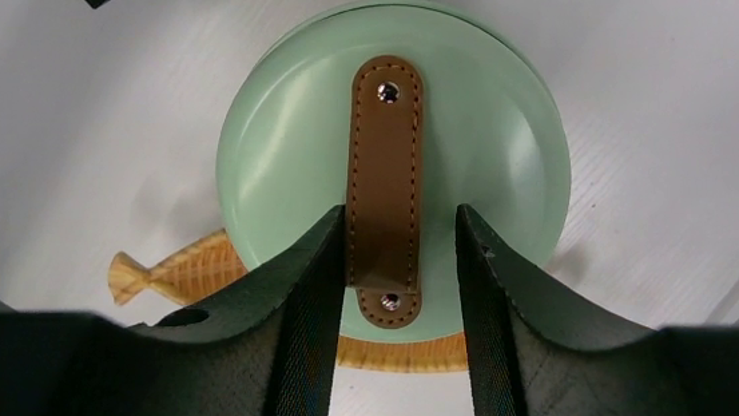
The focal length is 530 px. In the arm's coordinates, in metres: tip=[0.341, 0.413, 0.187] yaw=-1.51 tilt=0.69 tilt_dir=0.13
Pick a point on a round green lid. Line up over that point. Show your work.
Round green lid: at (495, 153)
Where the gripper would land: (399, 209)
Gap right in the image ≈ 0.026 m
Gap up in the image ≈ 0.016 m
Image right, in the arm's axes = (cos(yaw), sin(yaw)) = (cos(-1.51), sin(-1.51)) = (0.061, -0.998)
Image up, in the arm's axes = (-sin(yaw), cos(yaw)) = (0.998, 0.061)
Move = gap right * image right + gap up * image up = 0.026 * (0.061, -0.998) + 0.016 * (0.998, 0.061) = (0.018, -0.025) m
Goal = tip + move = (0.341, 0.413) + (0.018, -0.025) = (0.359, 0.388) m
Distance to move = sqrt(0.018^2 + (-0.025)^2) = 0.031 m
Lined up already (within 0.02 m)? 0.031 >= 0.02, so no
